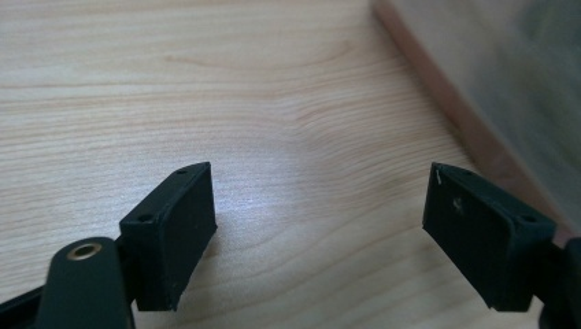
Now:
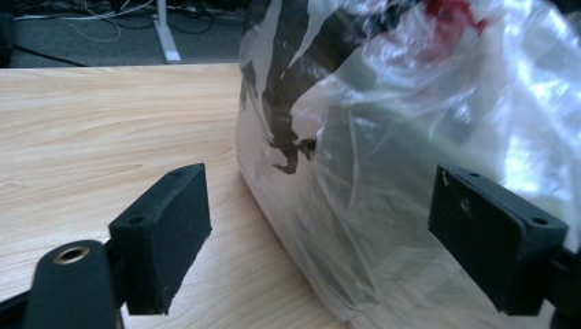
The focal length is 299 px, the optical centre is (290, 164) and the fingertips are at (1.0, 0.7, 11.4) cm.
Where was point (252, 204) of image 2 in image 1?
[396, 63]
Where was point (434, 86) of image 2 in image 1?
out of view
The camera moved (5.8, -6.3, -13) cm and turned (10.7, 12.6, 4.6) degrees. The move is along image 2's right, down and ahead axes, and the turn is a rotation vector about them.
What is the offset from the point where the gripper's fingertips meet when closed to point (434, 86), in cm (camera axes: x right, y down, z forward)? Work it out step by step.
In image 1: out of view, so can't triangulate
Depth by eye ≈ 13.2 cm
Right of the camera = (x - centre x) · depth / focal length = (434 - 290) · 13.2 / 299 = 6.4 cm
Down from the camera = (y - centre y) · depth / focal length = (86 - 164) · 13.2 / 299 = -3.4 cm
Offset = (right, down, depth) - fingertips = (6.4, -3.4, 13.2) - (1.0, 0.7, 11.4) = (5.4, -4.1, 1.8) cm
Between the fingers? no
